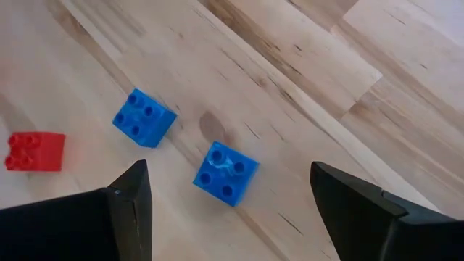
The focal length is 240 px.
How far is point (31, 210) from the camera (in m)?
0.04
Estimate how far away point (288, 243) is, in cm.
15.5
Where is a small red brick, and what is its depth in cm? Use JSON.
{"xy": [35, 151], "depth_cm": 18.4}
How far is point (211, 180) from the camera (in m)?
0.15
